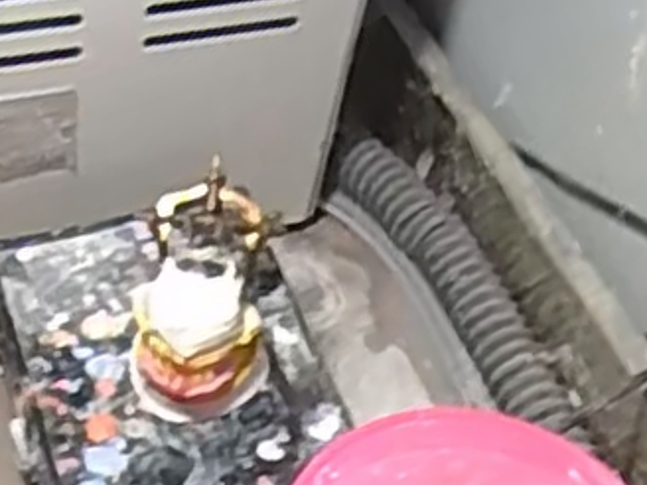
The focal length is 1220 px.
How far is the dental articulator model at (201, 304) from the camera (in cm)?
63.6
